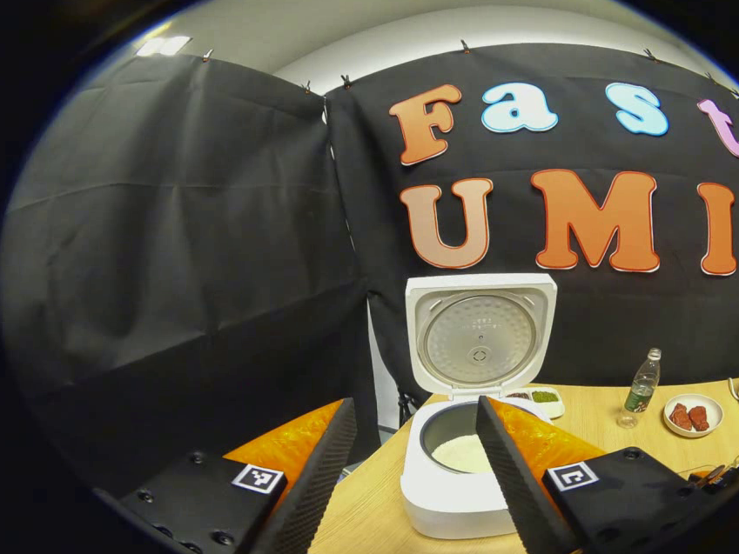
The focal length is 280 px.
<question>At what distance from the camera does the surface at (457, 226) appear, in centimetres? Leave out the unit.</question>
<answer>86.8</answer>
<question>Length of the straight line joining the surface at (515, 188) and the surface at (570, 400), in centimetres? Leave out the unit.</question>
<answer>71.3</answer>
<question>How far from the surface at (170, 323) is the surface at (545, 113), in centimetres? Leave out the unit.</question>
<answer>114.5</answer>
<question>If you stretched a string from the surface at (627, 408) straight to the surface at (413, 147), how long would it be, in centimetres? Leave out the unit.</question>
<answer>112.2</answer>
<question>So is the surface at (515, 188) further from the camera than 100 cm, would you say? (yes/no)</question>
<answer>No.</answer>
<question>Depth-wise, the surface at (545, 113) or the surface at (413, 147): which comes first?</question>
<answer>surface at (545, 113)</answer>
